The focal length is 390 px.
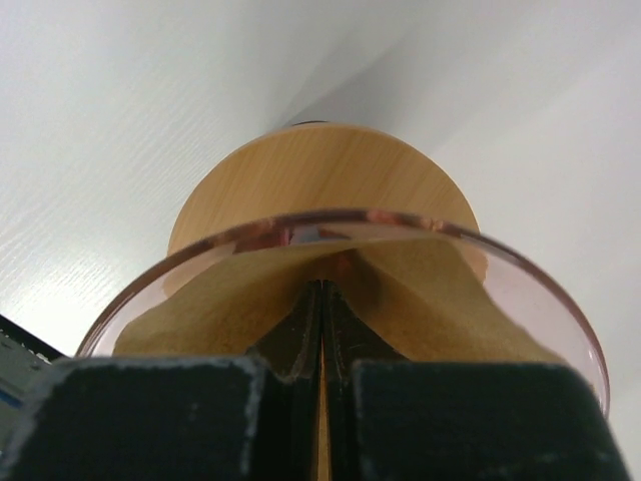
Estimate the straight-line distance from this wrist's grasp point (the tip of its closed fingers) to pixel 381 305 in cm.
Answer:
2.3

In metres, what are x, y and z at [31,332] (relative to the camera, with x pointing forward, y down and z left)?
(0.318, 0.073, 0.241)

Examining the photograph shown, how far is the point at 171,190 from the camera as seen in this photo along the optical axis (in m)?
0.276

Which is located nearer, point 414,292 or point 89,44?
point 414,292

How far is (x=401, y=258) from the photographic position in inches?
5.69

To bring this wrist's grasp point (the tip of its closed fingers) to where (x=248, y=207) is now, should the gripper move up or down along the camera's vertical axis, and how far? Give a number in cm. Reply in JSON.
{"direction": "up", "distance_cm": 2.9}

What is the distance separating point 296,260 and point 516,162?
0.213 meters

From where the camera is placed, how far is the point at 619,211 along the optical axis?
11.84 inches

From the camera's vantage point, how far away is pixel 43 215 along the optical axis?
0.915ft

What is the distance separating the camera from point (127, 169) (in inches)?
10.58

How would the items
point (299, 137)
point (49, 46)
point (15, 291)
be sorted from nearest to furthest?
point (299, 137) → point (49, 46) → point (15, 291)

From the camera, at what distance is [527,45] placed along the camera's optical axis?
0.250 meters

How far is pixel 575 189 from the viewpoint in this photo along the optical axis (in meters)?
0.292

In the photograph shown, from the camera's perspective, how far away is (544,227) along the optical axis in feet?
0.994

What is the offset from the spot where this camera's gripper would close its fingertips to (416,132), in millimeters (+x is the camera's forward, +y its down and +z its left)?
(119, -93, -64)

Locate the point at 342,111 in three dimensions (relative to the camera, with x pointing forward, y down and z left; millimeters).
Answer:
(261, -88, -11)

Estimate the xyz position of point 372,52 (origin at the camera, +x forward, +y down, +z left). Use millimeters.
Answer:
(247, -121, -30)

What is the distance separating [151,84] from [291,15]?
99 millimetres

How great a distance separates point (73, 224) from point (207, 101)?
0.446ft

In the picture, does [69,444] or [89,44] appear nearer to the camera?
[69,444]

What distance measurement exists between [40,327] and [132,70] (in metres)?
0.222

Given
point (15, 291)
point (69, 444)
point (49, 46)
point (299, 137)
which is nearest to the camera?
point (69, 444)

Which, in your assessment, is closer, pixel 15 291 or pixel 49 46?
pixel 49 46

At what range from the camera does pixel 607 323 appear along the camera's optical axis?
0.343 meters

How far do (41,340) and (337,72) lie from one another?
31.7 centimetres

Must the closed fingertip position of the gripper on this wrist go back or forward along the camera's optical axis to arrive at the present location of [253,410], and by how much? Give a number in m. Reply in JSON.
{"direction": "back", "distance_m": 0.116}

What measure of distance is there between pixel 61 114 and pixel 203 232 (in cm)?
18.6
